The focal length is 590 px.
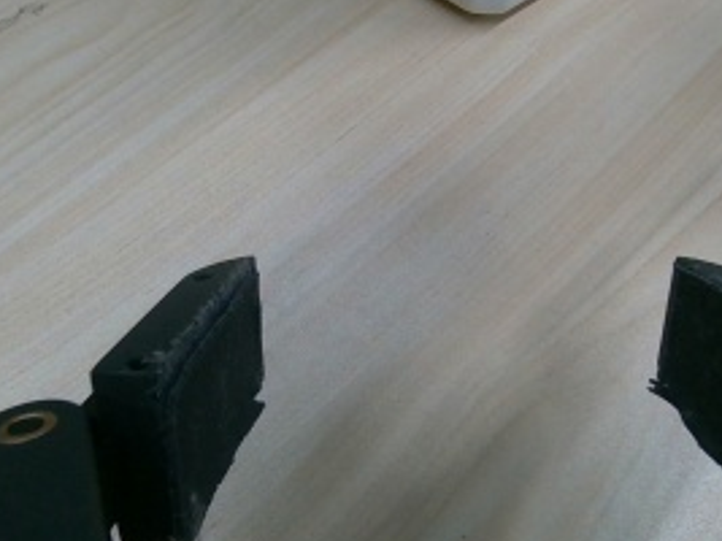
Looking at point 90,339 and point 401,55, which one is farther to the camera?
point 401,55

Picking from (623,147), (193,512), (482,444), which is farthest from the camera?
(623,147)

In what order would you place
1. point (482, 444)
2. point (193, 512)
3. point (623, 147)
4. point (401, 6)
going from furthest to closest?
point (401, 6) > point (623, 147) > point (482, 444) > point (193, 512)

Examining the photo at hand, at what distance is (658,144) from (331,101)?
9.1 cm

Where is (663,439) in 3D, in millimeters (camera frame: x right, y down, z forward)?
(67, 37, 124)

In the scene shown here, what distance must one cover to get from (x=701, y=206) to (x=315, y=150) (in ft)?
0.34

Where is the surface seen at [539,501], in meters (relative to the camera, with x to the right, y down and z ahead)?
(0.038, 0.049, 0.122)

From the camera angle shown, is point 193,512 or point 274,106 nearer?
point 193,512

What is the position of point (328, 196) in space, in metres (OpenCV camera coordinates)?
(-0.008, -0.019, 0.153)

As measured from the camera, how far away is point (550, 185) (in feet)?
0.49

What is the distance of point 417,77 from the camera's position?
0.17 meters

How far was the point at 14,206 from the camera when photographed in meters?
0.16

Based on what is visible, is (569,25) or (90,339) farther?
(569,25)

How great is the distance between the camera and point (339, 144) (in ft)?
0.52

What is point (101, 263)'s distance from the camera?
14.9 centimetres

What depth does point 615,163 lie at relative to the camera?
152mm

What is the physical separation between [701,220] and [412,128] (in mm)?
80

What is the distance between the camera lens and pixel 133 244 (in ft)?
0.49

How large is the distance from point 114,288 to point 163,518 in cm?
8.7

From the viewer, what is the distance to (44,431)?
0.07 metres

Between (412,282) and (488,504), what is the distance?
0.05 metres

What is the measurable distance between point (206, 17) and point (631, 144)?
13.0 cm

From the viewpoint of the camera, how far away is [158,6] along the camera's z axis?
0.18 meters
